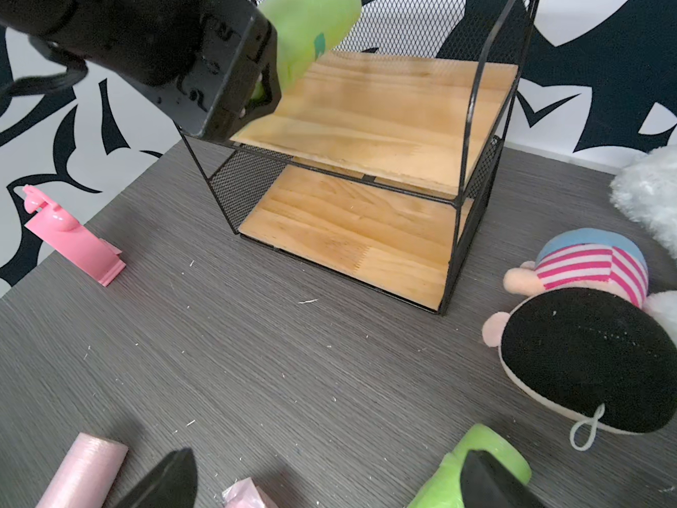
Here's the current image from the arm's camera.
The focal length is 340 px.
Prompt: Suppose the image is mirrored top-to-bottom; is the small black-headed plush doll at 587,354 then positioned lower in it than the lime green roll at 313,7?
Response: No.

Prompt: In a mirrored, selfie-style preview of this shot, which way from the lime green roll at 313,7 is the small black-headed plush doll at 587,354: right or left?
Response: Left.

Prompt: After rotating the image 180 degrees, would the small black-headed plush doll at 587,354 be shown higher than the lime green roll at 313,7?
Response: Yes.

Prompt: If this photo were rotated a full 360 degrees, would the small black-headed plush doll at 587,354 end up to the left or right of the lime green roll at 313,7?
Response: Right.

